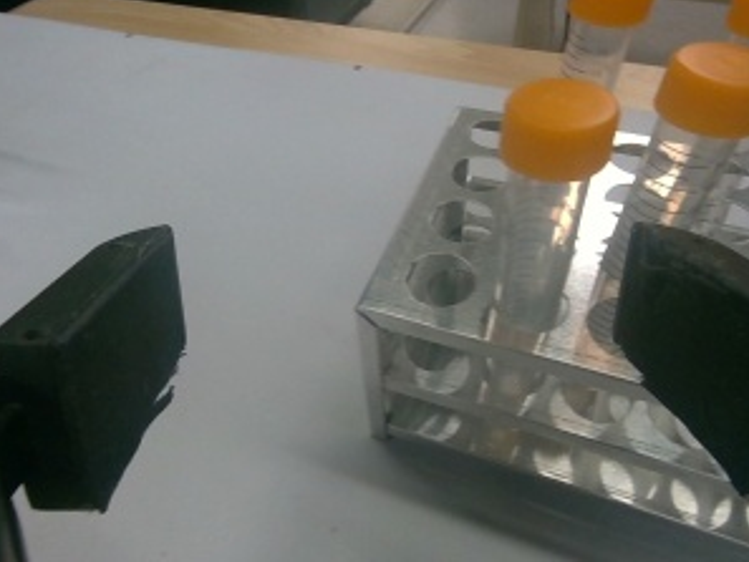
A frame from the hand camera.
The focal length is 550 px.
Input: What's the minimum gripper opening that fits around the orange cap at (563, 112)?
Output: 1.9 centimeters
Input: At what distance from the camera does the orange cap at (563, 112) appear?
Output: 9.8 centimeters
